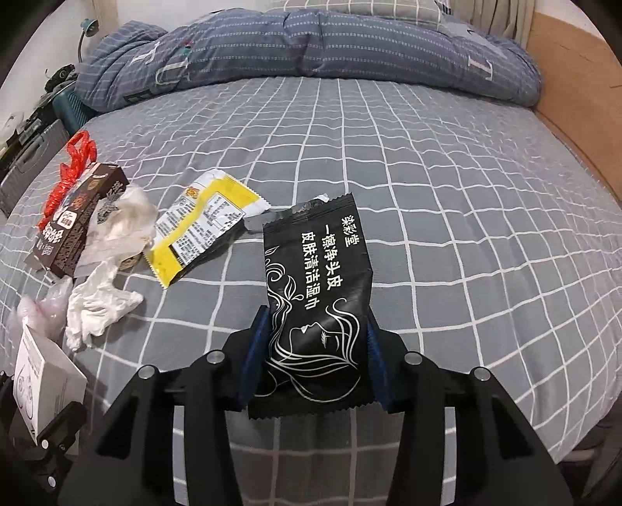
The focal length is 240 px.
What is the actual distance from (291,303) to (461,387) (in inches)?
3.28

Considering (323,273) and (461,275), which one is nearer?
(323,273)

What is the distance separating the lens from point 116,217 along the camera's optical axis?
0.165 m

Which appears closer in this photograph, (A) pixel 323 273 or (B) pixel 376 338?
(B) pixel 376 338

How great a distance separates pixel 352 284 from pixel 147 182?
287mm

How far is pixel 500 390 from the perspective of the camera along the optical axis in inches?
2.02

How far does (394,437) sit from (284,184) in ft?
0.736

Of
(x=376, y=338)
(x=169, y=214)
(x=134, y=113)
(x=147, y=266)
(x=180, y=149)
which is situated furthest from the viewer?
(x=134, y=113)

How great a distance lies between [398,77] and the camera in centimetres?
51.9

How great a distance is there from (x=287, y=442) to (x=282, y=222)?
0.130m

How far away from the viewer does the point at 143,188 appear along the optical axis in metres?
0.235

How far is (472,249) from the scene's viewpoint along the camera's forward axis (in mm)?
184

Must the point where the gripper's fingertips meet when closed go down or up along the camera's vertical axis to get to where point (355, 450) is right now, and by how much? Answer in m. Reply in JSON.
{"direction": "down", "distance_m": 0.074}

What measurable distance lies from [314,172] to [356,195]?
0.172 ft

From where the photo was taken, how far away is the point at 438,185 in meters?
0.232

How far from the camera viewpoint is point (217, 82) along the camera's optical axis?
54.0cm

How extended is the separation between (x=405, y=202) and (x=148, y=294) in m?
0.239

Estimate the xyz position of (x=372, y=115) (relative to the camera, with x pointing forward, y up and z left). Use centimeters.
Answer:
(35.1, 23.4, -9.4)

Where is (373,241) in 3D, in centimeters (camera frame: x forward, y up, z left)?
(18.6, 0.9, -4.4)

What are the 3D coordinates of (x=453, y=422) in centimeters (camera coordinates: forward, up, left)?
(10.3, -10.4, -8.5)

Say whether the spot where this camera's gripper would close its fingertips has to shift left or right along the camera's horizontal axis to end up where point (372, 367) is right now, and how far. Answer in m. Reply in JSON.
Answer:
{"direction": "right", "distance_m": 0.020}

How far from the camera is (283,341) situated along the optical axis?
0.100m

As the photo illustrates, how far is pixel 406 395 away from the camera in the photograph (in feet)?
0.200

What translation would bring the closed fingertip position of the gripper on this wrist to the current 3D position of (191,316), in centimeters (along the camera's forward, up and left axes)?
(1.5, -0.6, 8.7)

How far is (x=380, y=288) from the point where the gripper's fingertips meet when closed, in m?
0.057

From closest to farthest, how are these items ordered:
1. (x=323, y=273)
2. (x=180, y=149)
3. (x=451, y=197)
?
(x=323, y=273), (x=451, y=197), (x=180, y=149)

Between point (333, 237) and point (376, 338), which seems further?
point (333, 237)
